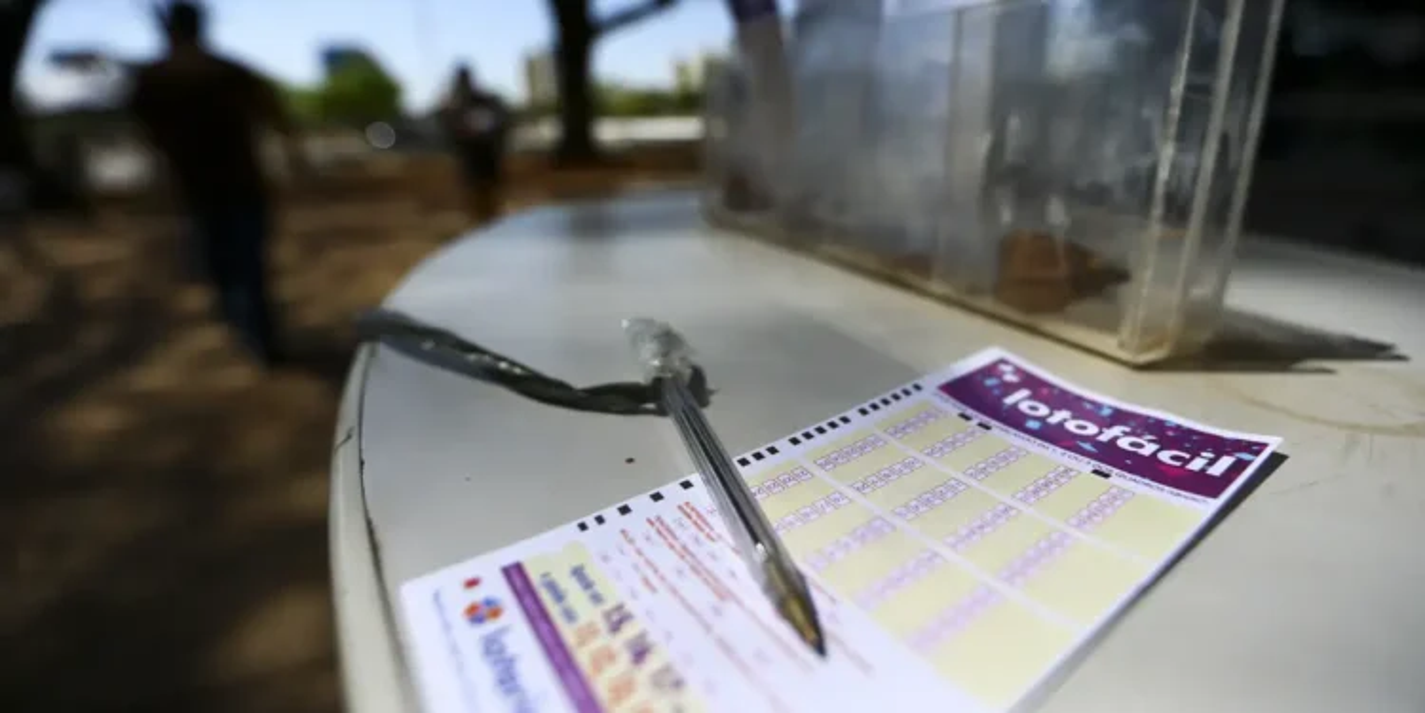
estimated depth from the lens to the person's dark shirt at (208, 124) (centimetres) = 382.0
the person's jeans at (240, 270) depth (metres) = 4.232
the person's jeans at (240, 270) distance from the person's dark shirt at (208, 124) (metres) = 0.763
